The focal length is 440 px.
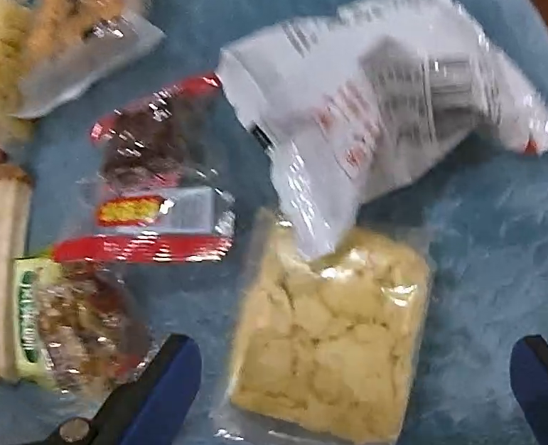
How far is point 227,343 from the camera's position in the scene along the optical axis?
17.0 cm

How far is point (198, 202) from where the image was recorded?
0.166 meters

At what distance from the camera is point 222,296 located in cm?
17.5

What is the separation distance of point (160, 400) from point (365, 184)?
8.2 centimetres

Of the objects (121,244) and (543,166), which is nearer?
(543,166)

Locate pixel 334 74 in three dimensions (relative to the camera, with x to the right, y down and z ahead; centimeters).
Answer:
(1.6, -4.2, 11.9)

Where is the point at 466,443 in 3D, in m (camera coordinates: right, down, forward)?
(0.066, 0.081, 0.132)

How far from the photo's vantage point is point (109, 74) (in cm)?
22.8

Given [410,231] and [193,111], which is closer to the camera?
[410,231]

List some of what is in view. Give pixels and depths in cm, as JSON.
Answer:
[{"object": "cracker bag", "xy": [332, 335], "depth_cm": 12.9}]

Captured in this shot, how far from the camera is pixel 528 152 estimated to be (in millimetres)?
147

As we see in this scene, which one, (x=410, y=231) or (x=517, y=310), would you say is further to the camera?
(x=410, y=231)

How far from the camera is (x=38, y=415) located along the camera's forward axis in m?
0.195

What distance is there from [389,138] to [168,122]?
10.2 centimetres

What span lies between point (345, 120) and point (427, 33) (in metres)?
0.036

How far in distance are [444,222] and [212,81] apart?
12.3 cm

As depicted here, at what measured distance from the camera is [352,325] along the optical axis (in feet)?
0.422

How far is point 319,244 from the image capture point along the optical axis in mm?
130
